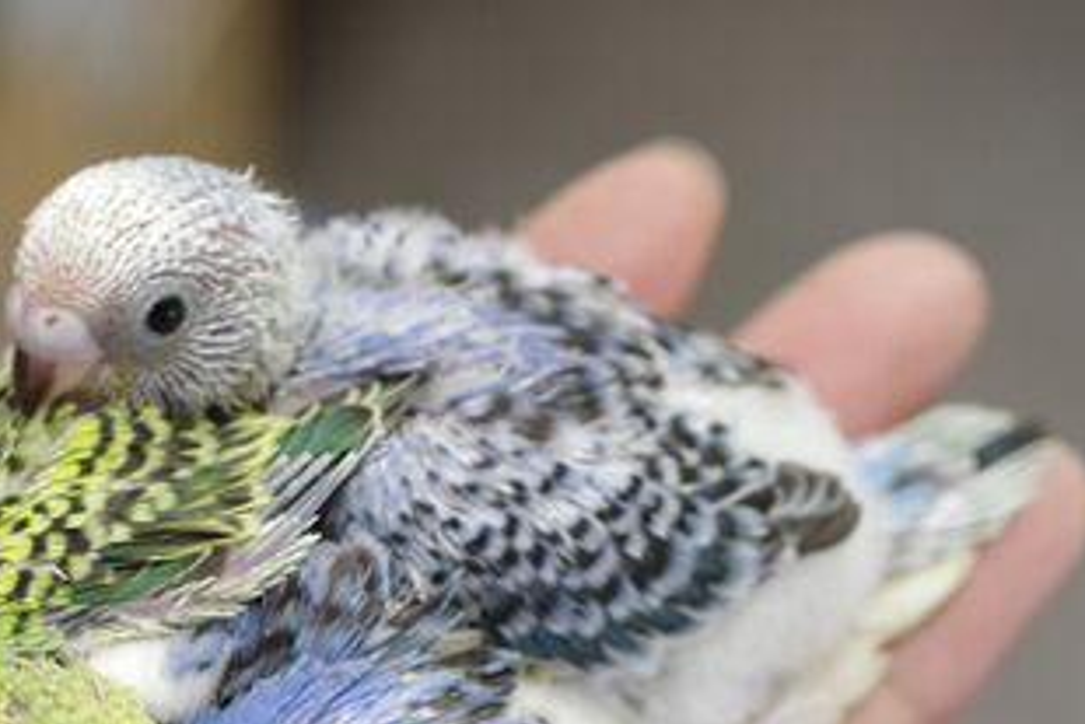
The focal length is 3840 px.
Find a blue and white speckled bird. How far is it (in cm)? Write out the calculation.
Pixel: (533, 459)
Edge pixels: (29, 222), (897, 627)
Span in pixels = √((897 - 29)² + (627 - 222)²) = 958 px
Actual span ≈ 8.5 cm
Depth = focal length × actual span / span in pixels = 3840 × 8.5 / 958 = 34.1 cm
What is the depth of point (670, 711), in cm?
35.0
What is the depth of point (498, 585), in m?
0.332
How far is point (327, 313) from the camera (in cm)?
34.9
